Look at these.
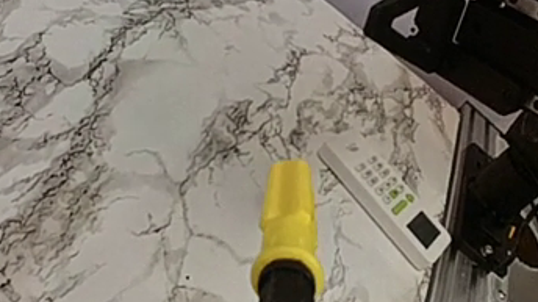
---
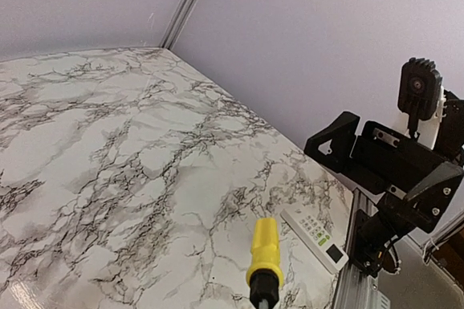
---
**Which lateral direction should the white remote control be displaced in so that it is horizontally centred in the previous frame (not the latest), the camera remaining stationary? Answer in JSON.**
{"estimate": "left"}

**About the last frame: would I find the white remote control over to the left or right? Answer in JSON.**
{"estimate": "right"}

